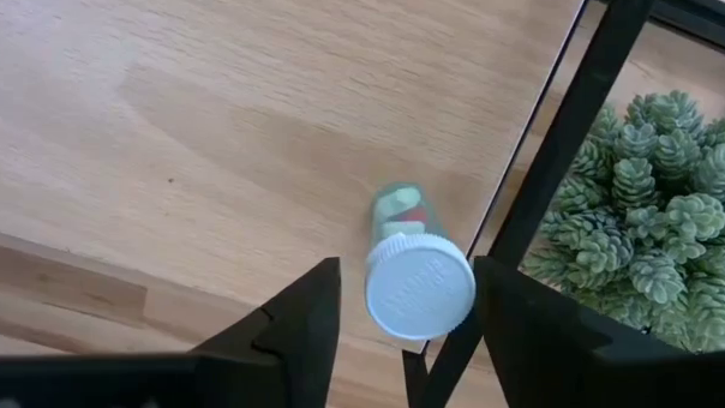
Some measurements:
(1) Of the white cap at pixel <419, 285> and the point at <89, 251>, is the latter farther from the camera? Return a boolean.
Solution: True
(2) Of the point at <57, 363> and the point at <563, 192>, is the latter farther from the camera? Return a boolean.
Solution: True
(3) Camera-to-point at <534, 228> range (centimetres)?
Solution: 11.7 centimetres.
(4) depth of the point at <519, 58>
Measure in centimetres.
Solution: 13.4 centimetres.
